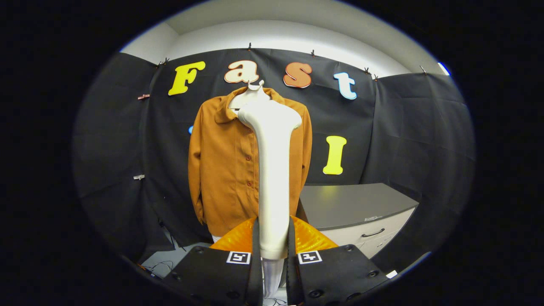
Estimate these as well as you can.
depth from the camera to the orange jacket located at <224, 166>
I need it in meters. approximately 0.46 meters
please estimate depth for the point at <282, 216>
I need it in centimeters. approximately 11 centimeters
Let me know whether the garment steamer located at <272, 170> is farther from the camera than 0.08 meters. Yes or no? yes
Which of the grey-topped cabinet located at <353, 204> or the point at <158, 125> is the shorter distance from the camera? the grey-topped cabinet located at <353, 204>
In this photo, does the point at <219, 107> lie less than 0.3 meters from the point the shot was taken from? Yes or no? no
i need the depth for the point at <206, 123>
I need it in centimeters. approximately 45 centimeters
